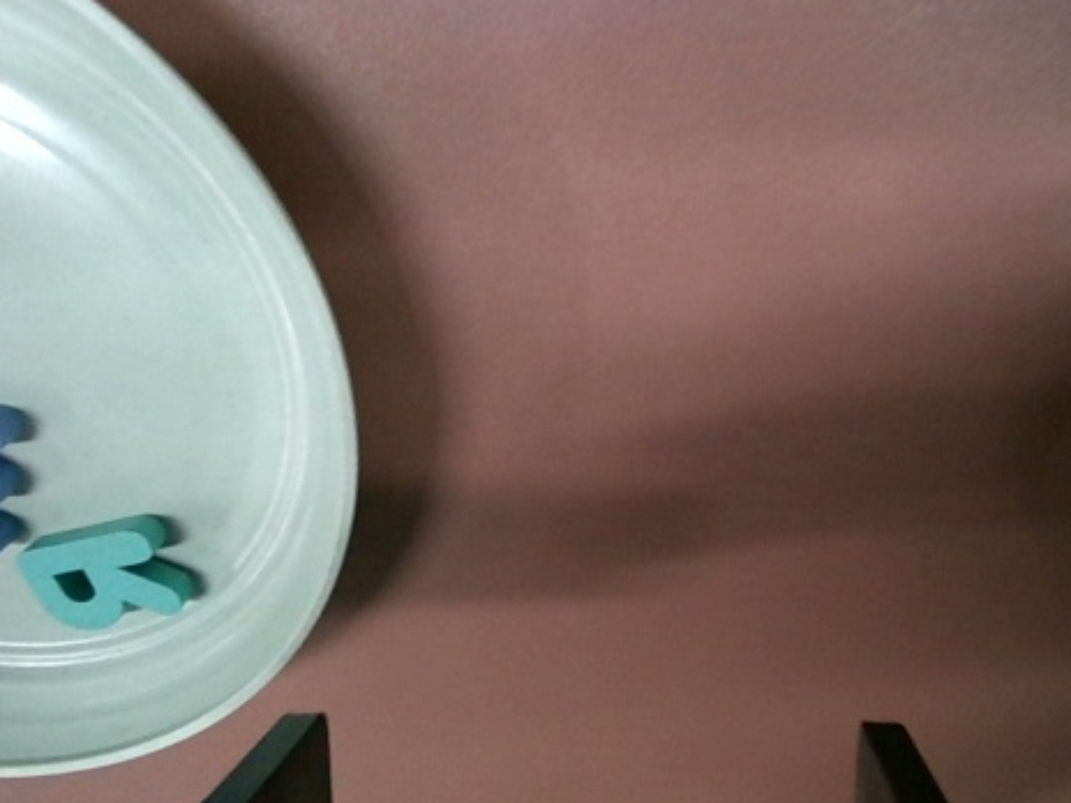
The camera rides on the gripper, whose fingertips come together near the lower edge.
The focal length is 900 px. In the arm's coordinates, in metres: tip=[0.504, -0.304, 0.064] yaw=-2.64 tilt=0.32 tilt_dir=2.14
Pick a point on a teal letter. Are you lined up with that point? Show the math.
Teal letter: pixel (109, 571)
Spot straight below the gripper: (603, 558)
Gap right in the picture ≈ -0.117 m
Gap up in the picture ≈ 0.008 m
Picture right, in the arm's axes = (cos(yaw), sin(yaw)) = (cos(-2.64), sin(-2.64)) = (-0.877, -0.481)
Picture up, in the arm's axes = (-sin(yaw), cos(yaw)) = (0.481, -0.877)
Move = gap right · picture right + gap up · picture up = -0.117 · (-0.877, -0.481) + 0.008 · (0.481, -0.877) = (0.106, 0.049) m
New position = tip + move = (0.504, -0.304) + (0.106, 0.049) = (0.610, -0.255) m
Length of the move = √(0.106² + 0.049²) = 0.117 m
Lined up (within 0.02 m)? 0.117 ≥ 0.02, so no
